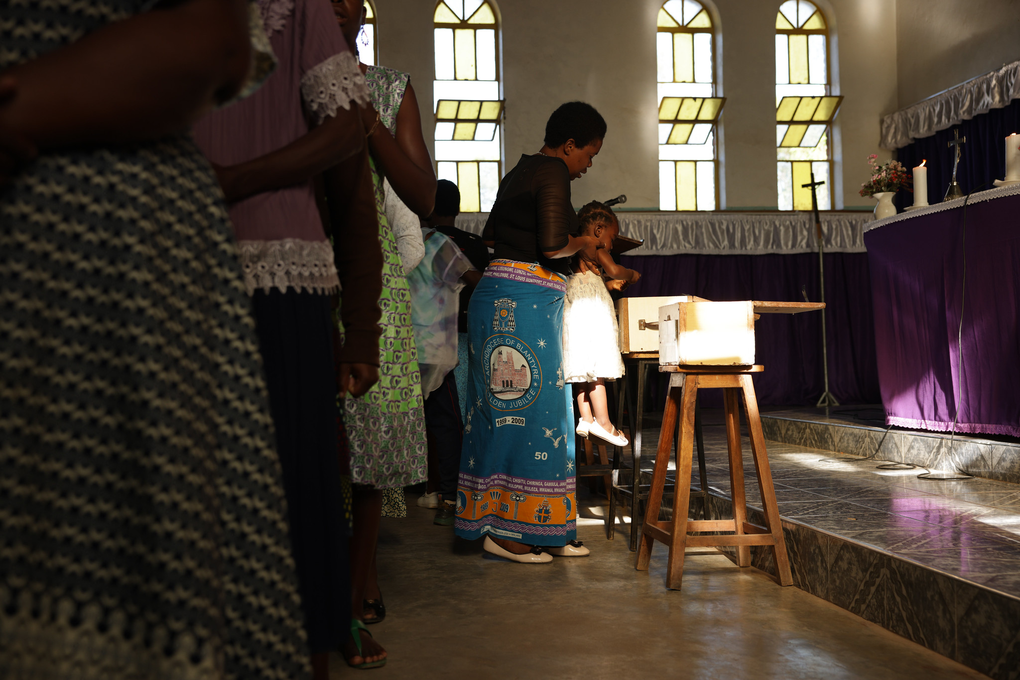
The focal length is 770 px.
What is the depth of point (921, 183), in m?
4.617
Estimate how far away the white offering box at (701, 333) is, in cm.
268.2
